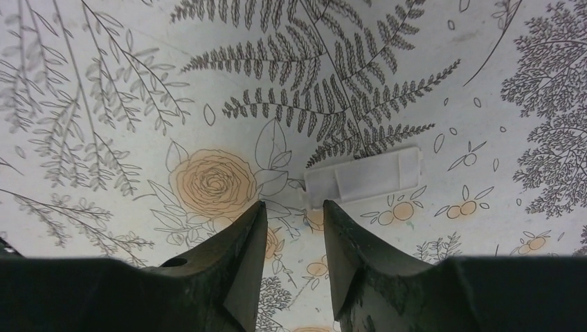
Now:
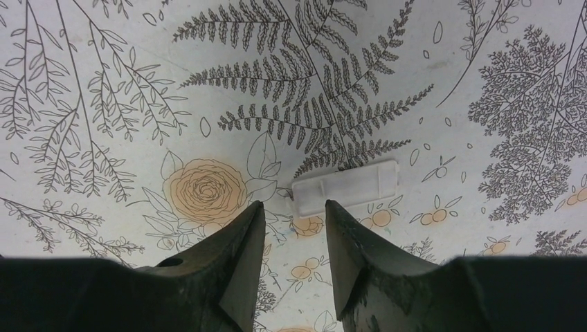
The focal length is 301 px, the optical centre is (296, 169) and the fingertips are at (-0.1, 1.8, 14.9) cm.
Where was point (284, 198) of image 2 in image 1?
[296, 190]
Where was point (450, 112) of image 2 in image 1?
[480, 91]
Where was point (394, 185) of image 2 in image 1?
[416, 175]
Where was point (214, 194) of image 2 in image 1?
[222, 186]
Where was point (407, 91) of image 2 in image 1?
[429, 68]
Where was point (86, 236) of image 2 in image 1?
[96, 231]
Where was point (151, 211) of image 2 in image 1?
[158, 205]
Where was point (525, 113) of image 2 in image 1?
[570, 89]
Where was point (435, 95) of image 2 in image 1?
[462, 72]
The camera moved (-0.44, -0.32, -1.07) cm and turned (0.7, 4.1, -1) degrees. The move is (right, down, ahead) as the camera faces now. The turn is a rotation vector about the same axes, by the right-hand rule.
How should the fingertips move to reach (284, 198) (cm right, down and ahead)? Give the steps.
Match in image 1: (296, 190)
Lens distortion: small
Corrected for the turn = (296, 190) rotated by (-0.7, -4.1, 1) degrees = (274, 194)
Parallax in x = 274 - 284 = -10 px
Pixels from centre = 274 - 296 = -22 px
Depth = (focal length · move right - pixels from centre · move ahead) / parallax = (301 · (-0.44) - (-22) · (-1.07)) / (-10) = (-132.44 - 23.54) / (-10) = -155.98 / (-10) = 15.6 cm
Right of the camera = (x - centre x) · depth / focal length = (284 - 296) · 15.6 / 301 = -0.6 cm
Down from the camera = (y - centre y) · depth / focal length = (198 - 169) · 15.6 / 301 = 1.5 cm
From the fingertips = (right, down, depth) - fingertips = (-0.6, 1.5, 15.6) - (-0.1, 1.8, 14.9) = (-0.5, -0.3, 0.7) cm
Between the fingers? maybe
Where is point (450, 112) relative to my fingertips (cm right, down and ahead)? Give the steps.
Match in image 1: (480, 91)
Lens distortion: small
Corrected for the turn = (480, 91) rotated by (-0.7, -4.1, 1) degrees = (452, 101)
Parallax in y = 101 - 112 = -11 px
Pixels from centre = 101 - 169 = -68 px
Depth = (focal length · move down - pixels from centre · move ahead) / parallax = (301 · (-0.32) - (-68) · (-1.07)) / (-11) = (-96.32 - 72.76) / (-11) = -169.08 / (-11) = 15.4 cm
Right of the camera = (x - centre x) · depth / focal length = (450 - 296) · 15.4 / 301 = 7.9 cm
Down from the camera = (y - centre y) · depth / focal length = (112 - 169) · 15.4 / 301 = -2.9 cm
From the fingertips = (right, down, depth) - fingertips = (7.9, -2.9, 15.4) - (-0.1, 1.8, 14.9) = (8.0, -4.7, 0.5) cm
Between the fingers? no
